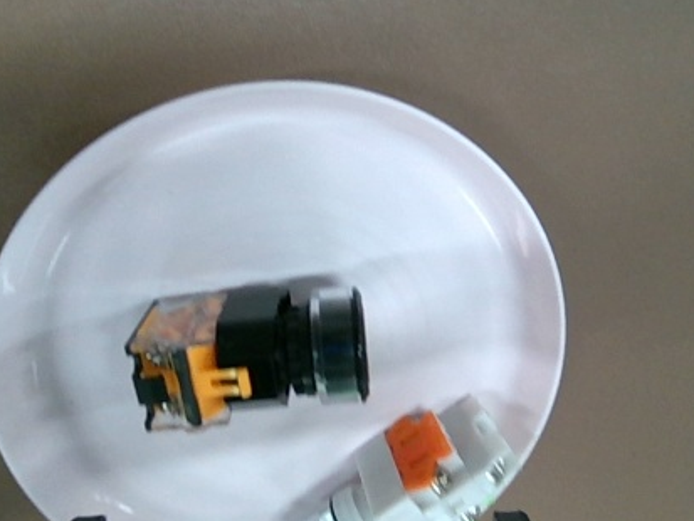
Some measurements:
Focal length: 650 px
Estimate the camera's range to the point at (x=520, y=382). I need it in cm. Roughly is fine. Looks like 23 centimetres.
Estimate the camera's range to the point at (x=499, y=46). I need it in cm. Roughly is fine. Looks like 20 centimetres.
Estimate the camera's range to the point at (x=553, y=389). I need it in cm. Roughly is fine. Looks like 22 centimetres.
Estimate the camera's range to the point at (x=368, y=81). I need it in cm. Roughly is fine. Looks like 20 centimetres.
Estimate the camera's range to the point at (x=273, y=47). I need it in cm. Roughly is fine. Looks like 19 centimetres.
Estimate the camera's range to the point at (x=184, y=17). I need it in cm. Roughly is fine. Looks like 18 centimetres.
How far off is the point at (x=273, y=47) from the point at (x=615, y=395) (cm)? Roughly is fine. About 18 centimetres apart.
